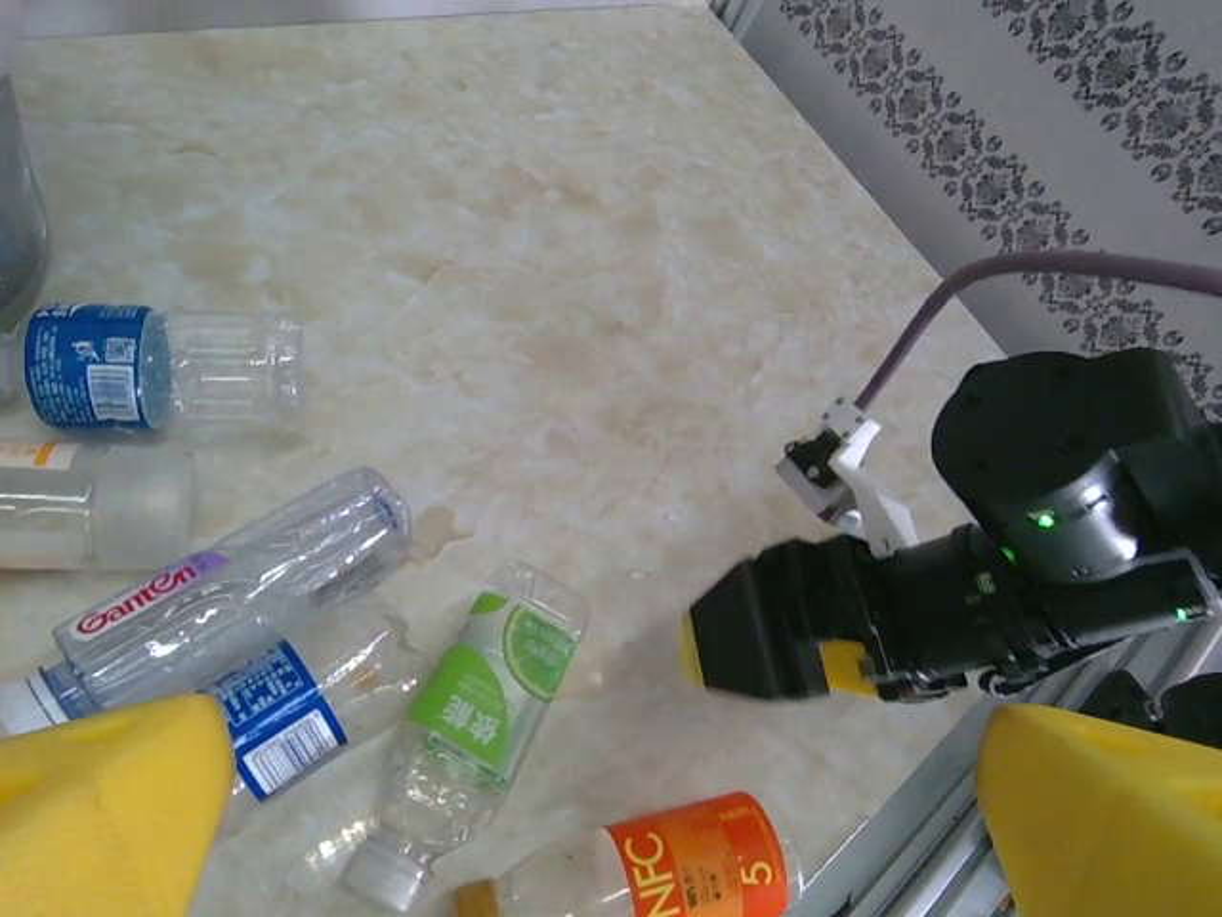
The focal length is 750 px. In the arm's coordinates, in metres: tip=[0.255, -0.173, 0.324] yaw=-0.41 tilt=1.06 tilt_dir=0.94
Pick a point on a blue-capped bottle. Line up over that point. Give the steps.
Blue-capped bottle: pixel (104, 367)
Spot straight below the gripper: (355, 874)
Error right in the picture: about -0.155 m
Error up in the picture: about 0.201 m
Picture right, in the arm's axes = (cos(yaw), sin(yaw)) = (cos(-0.41), sin(-0.41)) = (0.917, -0.399)
Picture up, in the arm's axes = (-sin(yaw), cos(yaw)) = (0.399, 0.917)
Move = error right * picture right + error up * picture up = -0.155 * (0.917, -0.399) + 0.201 * (0.399, 0.917) = (-0.062, 0.246) m
Goal = tip + move = (0.255, -0.173) + (-0.062, 0.246) = (0.193, 0.073) m
Distance to move = sqrt((-0.062)^2 + 0.246^2) = 0.254 m
Lined up before the move (within 0.02 m)? 0.254 >= 0.02, so no
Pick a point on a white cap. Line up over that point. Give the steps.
White cap: pixel (146, 486)
Spot straight below the gripper: (355, 874)
Error right in the picture: about -0.122 m
Error up in the picture: about 0.149 m
Picture right, in the arm's axes = (cos(yaw), sin(yaw)) = (cos(-0.41), sin(-0.41)) = (0.917, -0.399)
Picture up, in the arm's axes = (-sin(yaw), cos(yaw)) = (0.399, 0.917)
Move = error right * picture right + error up * picture up = -0.122 * (0.917, -0.399) + 0.149 * (0.399, 0.917) = (-0.052, 0.185) m
Goal = tip + move = (0.255, -0.173) + (-0.052, 0.185) = (0.203, 0.012) m
Distance to move = sqrt((-0.052)^2 + 0.185^2) = 0.192 m
Lined up before the move (within 0.02 m)? 0.192 >= 0.02, so no
